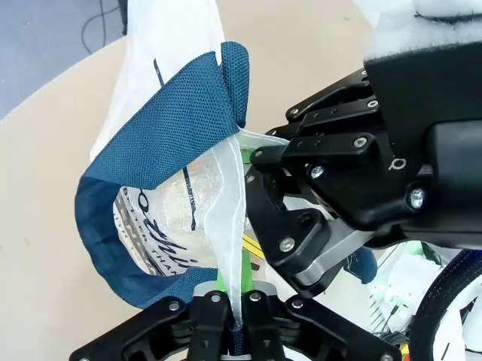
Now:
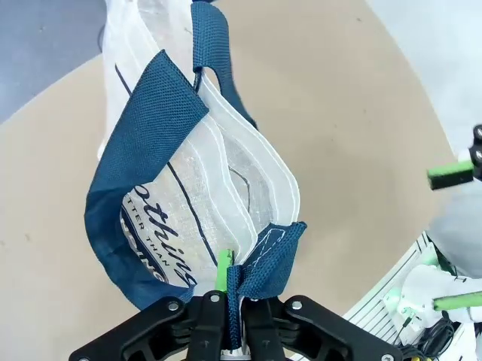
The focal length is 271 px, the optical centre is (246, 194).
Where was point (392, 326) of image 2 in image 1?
[379, 314]
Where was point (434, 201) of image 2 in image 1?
hidden
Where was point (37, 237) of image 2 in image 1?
[35, 241]
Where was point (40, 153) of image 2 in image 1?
[34, 156]
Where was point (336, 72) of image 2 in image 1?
[324, 71]
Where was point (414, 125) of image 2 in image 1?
hidden
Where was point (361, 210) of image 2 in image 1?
hidden
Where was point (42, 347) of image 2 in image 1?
[45, 351]
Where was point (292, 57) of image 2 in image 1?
[282, 57]
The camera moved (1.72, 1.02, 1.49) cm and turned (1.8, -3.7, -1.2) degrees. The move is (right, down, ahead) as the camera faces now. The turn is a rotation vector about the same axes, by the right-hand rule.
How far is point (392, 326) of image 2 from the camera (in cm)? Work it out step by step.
In image 1: (379, 314)
Lens distortion: too large to triangulate
Depth ≈ 64.2 cm
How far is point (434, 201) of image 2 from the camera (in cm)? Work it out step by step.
In image 1: hidden, so can't triangulate
Depth ≈ 52.6 cm
